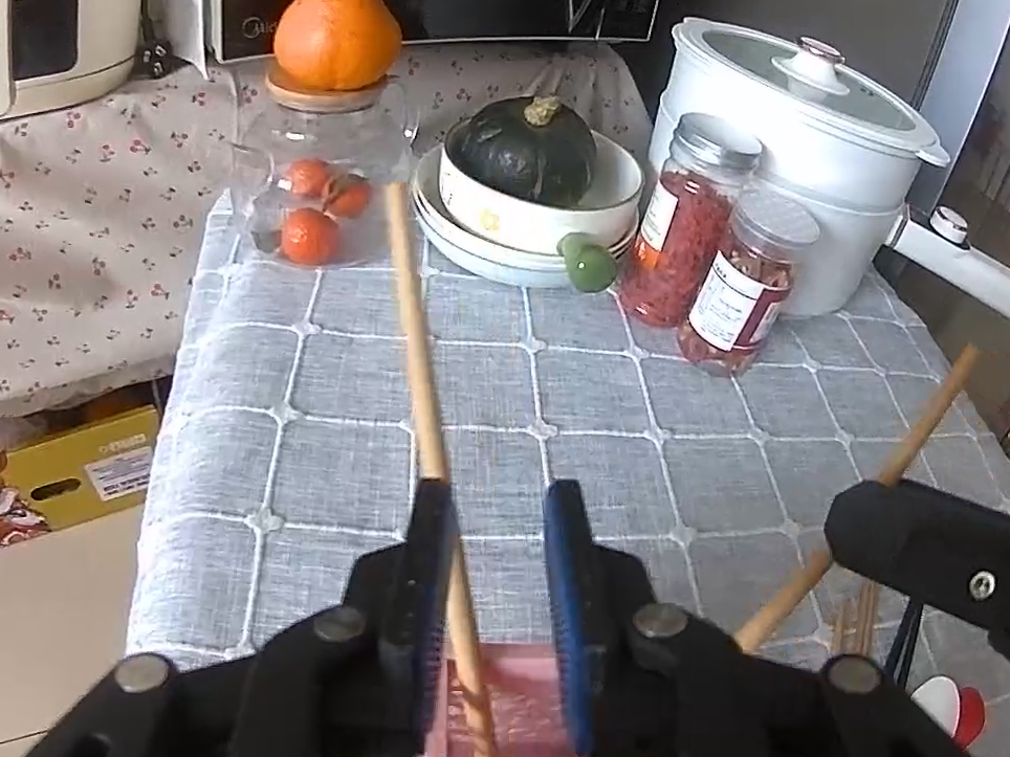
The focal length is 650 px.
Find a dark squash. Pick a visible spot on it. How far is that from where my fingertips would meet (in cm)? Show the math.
Where the fingertips would meet: pixel (495, 507), depth ≈ 13.1 cm
Dark squash: pixel (522, 145), depth ≈ 42.4 cm
Forward = object depth − fingertip depth = 42.4 − 13.1 = 29.3 cm
Right of the fingertips ≈ 1.7 cm
Down from the fingertips ≈ -16.6 cm
Straight-line distance = √(forward² + right² + down²) = √(29.3² + 1.7² + (-16.6)²) = 33.7 cm
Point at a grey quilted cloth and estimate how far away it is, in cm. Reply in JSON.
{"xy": [283, 471], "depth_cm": 31.4}
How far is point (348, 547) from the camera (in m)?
0.289
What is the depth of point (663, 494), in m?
0.344
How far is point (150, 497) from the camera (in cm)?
30.9
